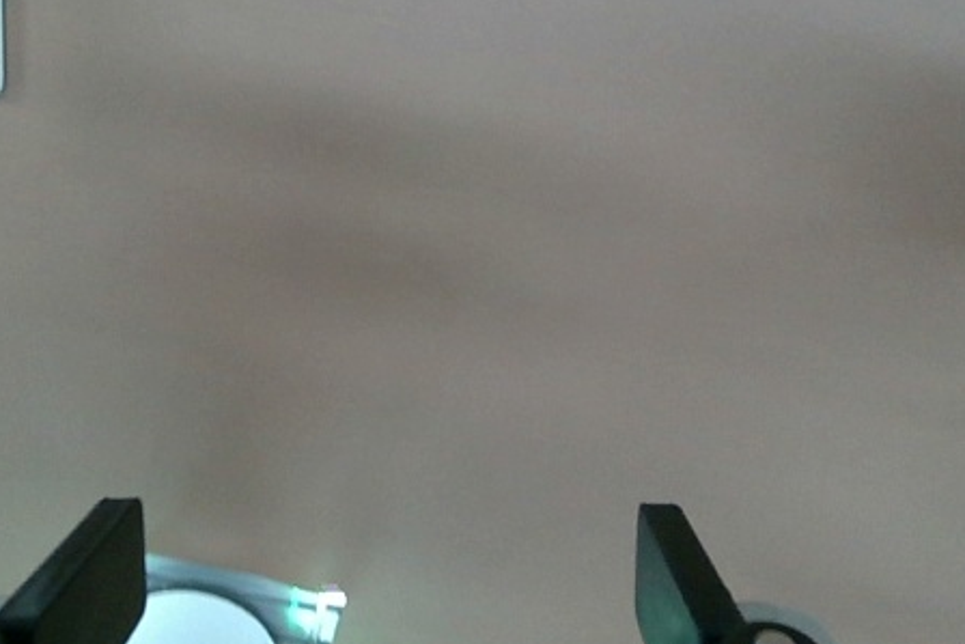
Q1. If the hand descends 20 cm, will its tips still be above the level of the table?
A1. Yep

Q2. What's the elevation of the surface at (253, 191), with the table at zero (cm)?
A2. 0.0

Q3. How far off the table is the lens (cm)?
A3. 53.2

